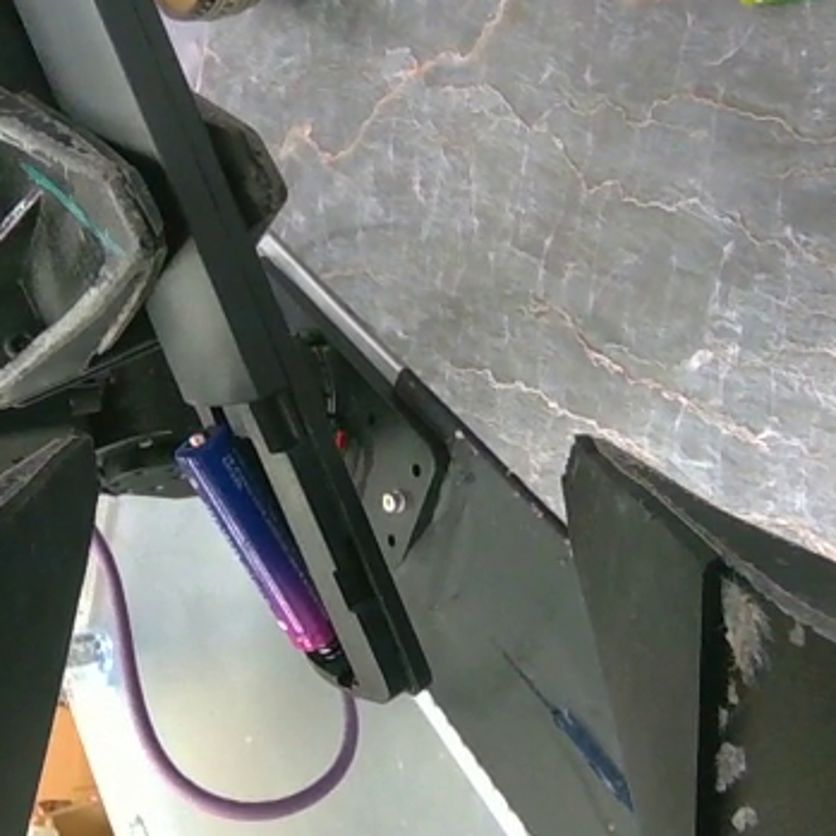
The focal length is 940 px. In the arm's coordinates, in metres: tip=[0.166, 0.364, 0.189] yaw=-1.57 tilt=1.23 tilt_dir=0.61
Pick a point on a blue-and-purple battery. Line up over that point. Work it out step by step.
Blue-and-purple battery: at (214, 461)
Where the gripper would land: (326, 458)
Offset right in the picture ≈ -0.017 m
Offset up in the picture ≈ -0.001 m
Picture right, in the arm's axes = (cos(yaw), sin(yaw)) = (cos(-1.57), sin(-1.57)) = (0.001, -1.000)
Picture up, in the arm's axes = (-sin(yaw), cos(yaw)) = (1.000, 0.001)
Move = offset right × picture right + offset up × picture up = -0.017 × (0.001, -1.000) + (-0.001) × (1.000, 0.001) = (-0.001, 0.017) m
Target = tip + move = (0.166, 0.364) + (-0.001, 0.017) = (0.165, 0.381) m
Distance to move = √((-0.001)² + 0.017²) = 0.017 m
Lined up before moving (within 0.02 m)? 0.017 < 0.02, so yes
